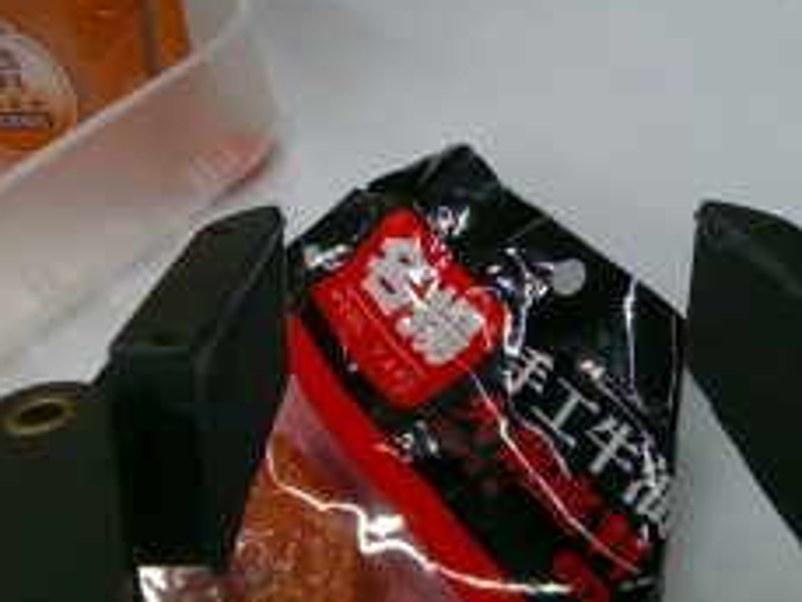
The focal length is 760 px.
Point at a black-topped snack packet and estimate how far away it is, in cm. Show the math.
Pixel: (485, 348)
Opposite edges: (367, 191), (657, 578)
Span in pixels = √((657 - 367)² + (578 - 191)²) = 484 px
Real span ≈ 10.4 cm
Distance = focal length · real span / span in pixels = 760 · 10.4 / 484 = 16.3 cm
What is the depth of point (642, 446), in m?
0.138
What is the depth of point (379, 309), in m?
0.172
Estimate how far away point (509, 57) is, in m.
0.246
